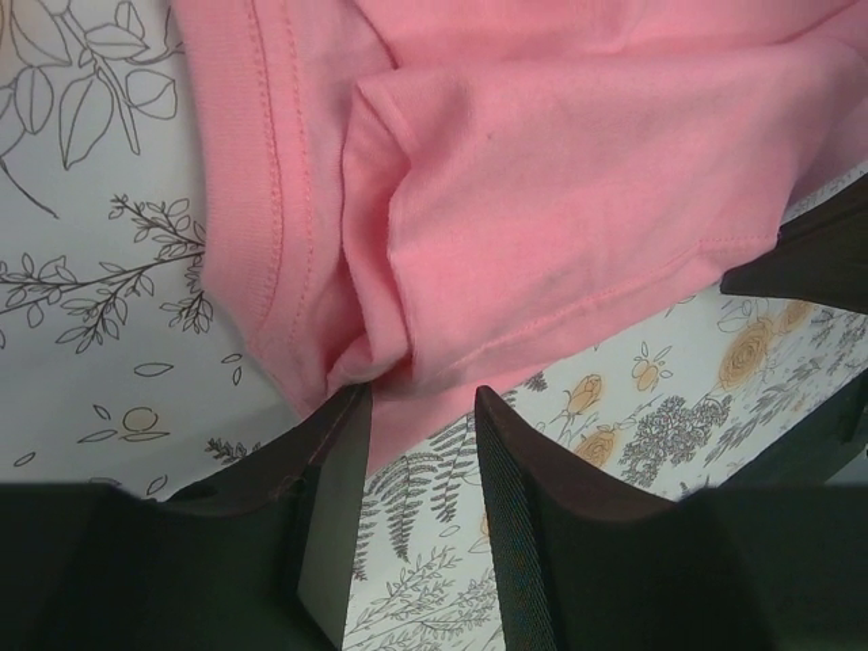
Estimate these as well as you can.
Query: Find: distance between gripper tips and the floral table cover at pixel [130, 385].
Result: 7.2 centimeters
Query: Compute the distance along the gripper's forward axis from the finger tips to the pinched pink cloth at pixel [463, 189].
Result: 1.5 centimeters
Query: Can you confirm the jaws are lined up with the pinched pink cloth at pixel [463, 189] to within 2.4 centimeters?
Result: No
